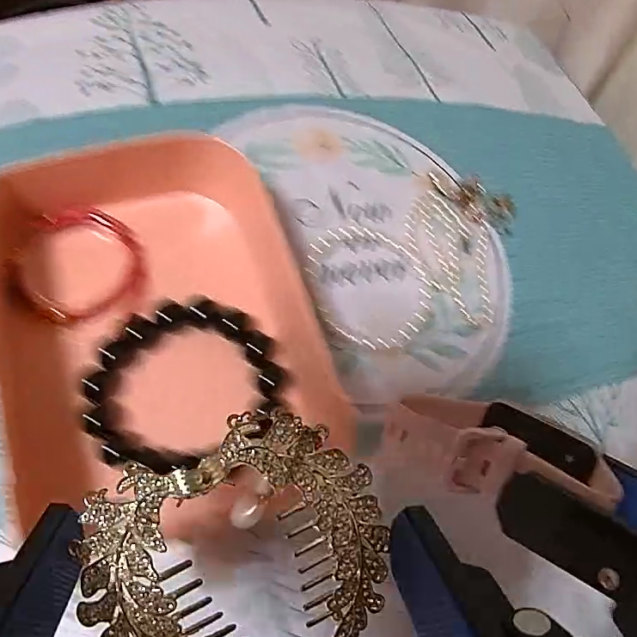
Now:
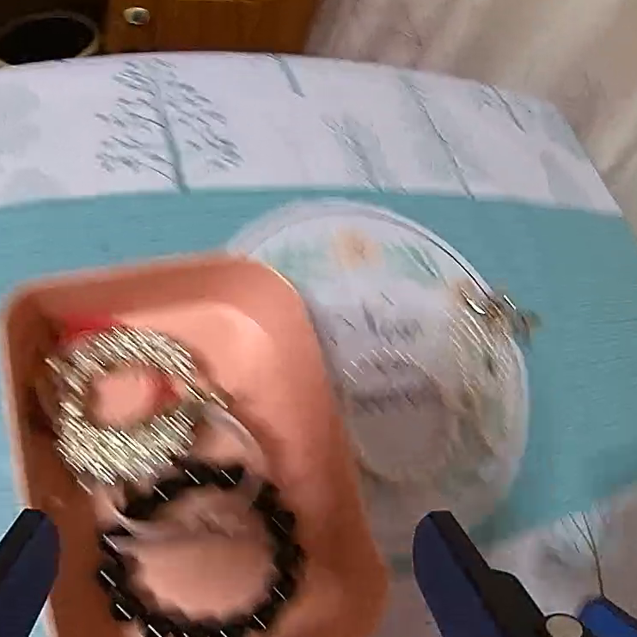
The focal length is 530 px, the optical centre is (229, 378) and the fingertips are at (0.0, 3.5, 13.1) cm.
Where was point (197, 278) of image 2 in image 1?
[160, 158]
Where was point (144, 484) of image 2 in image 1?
[119, 331]
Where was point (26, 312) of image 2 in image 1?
[1, 192]
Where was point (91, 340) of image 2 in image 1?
[65, 224]
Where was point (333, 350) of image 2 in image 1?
[300, 228]
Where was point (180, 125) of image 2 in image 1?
[152, 53]
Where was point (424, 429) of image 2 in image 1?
[398, 300]
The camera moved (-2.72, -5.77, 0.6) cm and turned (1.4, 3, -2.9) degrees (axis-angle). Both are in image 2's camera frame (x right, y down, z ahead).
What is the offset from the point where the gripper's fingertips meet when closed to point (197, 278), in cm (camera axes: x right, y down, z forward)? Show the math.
Same point in image 1: (160, 158)
Lens distortion: too large to triangulate
Depth by eye ≈ 23.4 cm
Right of the camera = (x − centre x) × depth ÷ focal length = (197 − 229) × 23.4 ÷ 530 = -1.4 cm
Down from the camera = (y − centre y) × depth ÷ focal length = (278 − 378) × 23.4 ÷ 530 = -4.4 cm
Offset = (right, down, depth) − fingertips = (-1.4, -4.4, 23.4) − (0.0, 3.5, 13.1) = (-1.4, -7.9, 10.3) cm
Between the fingers? no
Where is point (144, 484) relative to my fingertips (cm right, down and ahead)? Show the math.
Same point in image 1: (119, 331)
Lens distortion: small
Corrected for the turn = (119, 331) rotated by (-1.4, -3, 2.9) degrees = (92, 337)
Shift in y = 337 − 484 = -147 px
Pixels from centre = 337 − 378 = -41 px
Depth = (focal length × move down − pixels from centre × move ahead) ÷ shift = (530 × (-5.77) − (-41) × 0.6) ÷ (-147) = (-3058.1 − (-24.6)) ÷ (-147) = -3033.5 ÷ (-147) = 20.6 cm
Right of the camera = (x − centre x) × depth ÷ focal length = (144 − 229) × 20.6 ÷ 530 = -3.3 cm
Down from the camera = (y − centre y) × depth ÷ focal length = (484 − 378) × 20.6 ÷ 530 = 4.1 cm
Offset = (right, down, depth) − fingertips = (-3.3, 4.1, 20.6) − (0.0, 3.5, 13.1) = (-3.3, 0.6, 7.5) cm
Between the fingers? no
